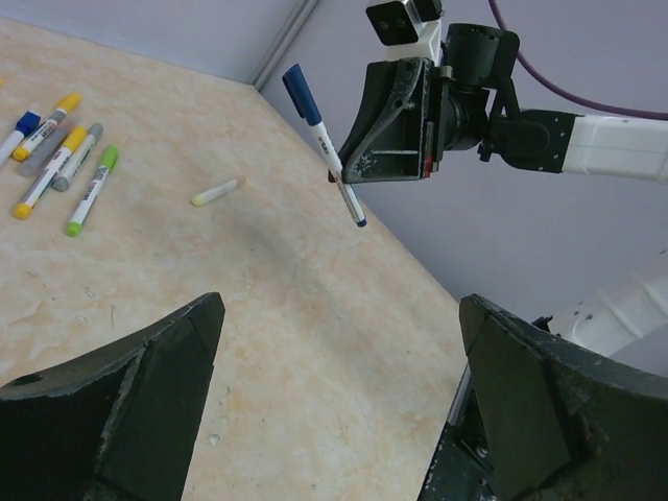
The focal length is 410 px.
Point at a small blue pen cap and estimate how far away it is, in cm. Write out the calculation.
Location: (295, 84)
Opposite edges: (289, 69), (312, 124)
Apparent size = sqrt((312 - 289)^2 + (124 - 69)^2) = 60 px
True size ≈ 3.9 cm
Depth = focal length * true size / apparent size = 410 * 3.9 / 60 = 26.6 cm
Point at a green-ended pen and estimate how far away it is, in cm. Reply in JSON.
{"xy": [108, 162], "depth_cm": 40.9}
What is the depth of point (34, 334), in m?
0.264
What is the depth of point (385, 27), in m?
0.354
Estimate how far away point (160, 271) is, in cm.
37.0
